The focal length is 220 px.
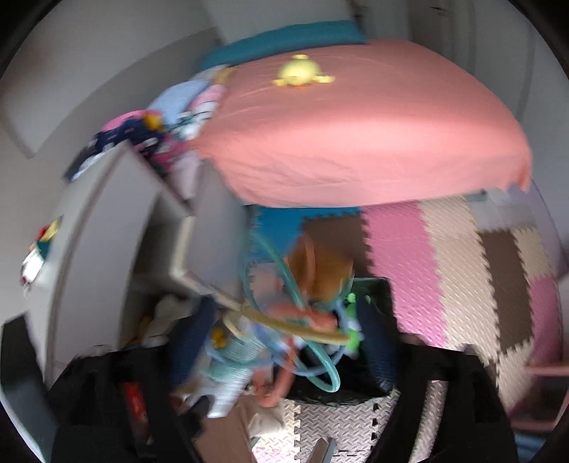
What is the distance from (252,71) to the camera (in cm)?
111.5

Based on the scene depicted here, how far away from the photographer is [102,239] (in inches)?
12.85

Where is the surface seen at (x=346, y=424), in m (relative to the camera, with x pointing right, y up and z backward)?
(0.224, -0.657, -0.553)

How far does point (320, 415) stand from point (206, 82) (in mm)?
1645

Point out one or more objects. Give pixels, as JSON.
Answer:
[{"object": "ring rattle", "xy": [302, 317]}]

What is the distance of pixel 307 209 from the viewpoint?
105.1 centimetres

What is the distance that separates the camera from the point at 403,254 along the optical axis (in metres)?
0.808

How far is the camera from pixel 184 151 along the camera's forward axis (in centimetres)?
74.8

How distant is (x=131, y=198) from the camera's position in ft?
1.341

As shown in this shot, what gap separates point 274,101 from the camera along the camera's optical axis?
31.04 inches

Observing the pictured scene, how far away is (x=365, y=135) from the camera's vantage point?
647mm

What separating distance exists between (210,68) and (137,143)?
1157mm

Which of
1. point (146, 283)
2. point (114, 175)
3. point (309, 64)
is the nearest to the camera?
point (114, 175)

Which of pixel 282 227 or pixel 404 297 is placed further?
pixel 282 227

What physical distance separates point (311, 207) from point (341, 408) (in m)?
0.889

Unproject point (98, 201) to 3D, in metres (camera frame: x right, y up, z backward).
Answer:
(-0.374, 0.078, -0.316)

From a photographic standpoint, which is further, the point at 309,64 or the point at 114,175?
the point at 309,64

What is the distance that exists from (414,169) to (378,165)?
158 mm
